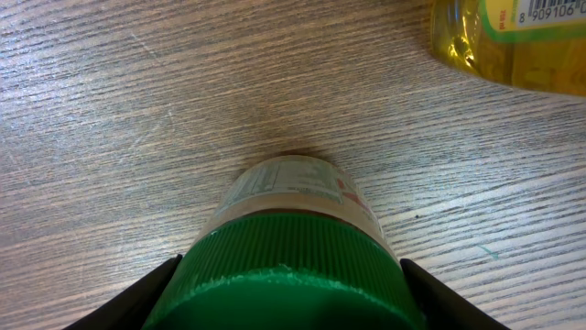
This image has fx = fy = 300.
Can you tell how far the green lid @ <288, 266> is from the camera in centimetres? Round it.
6 centimetres.
Can you tell how far the jar @ <293, 198> is from the camera in centimetres? Round it.
9 centimetres.
Can you tell how far point <364, 88> is from the camera in centimetres? Round it.
12 centimetres.
Can you tell how far point <453, 42> is from the camera in centimetres? Round it.
11 centimetres.
Can you tell how far point <484, 171> is from the camera in centimetres? Round it.
14 centimetres.
Can you tell how far point <524, 55> is from the camera in centimetres? Round it.
8 centimetres.
